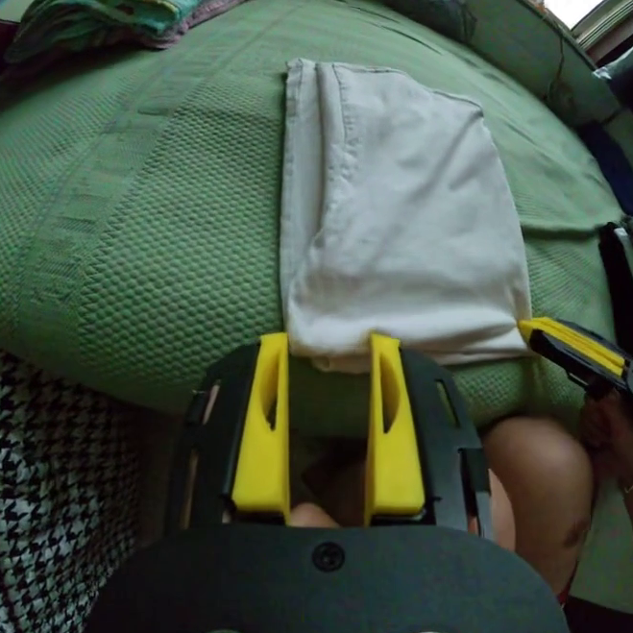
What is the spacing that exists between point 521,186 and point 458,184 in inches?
8.40

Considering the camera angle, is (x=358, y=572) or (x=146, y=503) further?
(x=146, y=503)

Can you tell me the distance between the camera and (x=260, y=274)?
0.218m

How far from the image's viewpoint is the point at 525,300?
281 mm

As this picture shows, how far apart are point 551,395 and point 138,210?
51.0 centimetres

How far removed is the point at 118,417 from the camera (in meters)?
0.390

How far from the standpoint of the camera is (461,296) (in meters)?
0.258

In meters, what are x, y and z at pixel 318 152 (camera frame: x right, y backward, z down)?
(0.000, -0.248, -0.166)

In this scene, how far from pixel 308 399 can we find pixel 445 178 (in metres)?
0.293

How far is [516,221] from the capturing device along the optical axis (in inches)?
11.89

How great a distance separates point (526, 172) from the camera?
0.392m

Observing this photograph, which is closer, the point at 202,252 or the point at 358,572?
the point at 358,572

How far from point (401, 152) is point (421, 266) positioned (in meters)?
0.140

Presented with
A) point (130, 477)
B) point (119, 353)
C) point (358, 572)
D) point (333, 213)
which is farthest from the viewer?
point (130, 477)

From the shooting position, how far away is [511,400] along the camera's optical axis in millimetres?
256

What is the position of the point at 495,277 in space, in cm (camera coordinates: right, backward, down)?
(20.7, -27.3, -5.2)

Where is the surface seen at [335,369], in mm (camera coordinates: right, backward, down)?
(16, -218, 43)

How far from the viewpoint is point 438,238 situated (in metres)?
0.264

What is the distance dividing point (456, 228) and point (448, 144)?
128 millimetres

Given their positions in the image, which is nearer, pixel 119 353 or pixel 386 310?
pixel 119 353

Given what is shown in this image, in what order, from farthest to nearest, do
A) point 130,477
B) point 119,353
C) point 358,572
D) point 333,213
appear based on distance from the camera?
1. point 130,477
2. point 333,213
3. point 119,353
4. point 358,572

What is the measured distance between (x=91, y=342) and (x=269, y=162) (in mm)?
229

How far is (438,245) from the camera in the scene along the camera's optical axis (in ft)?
0.858
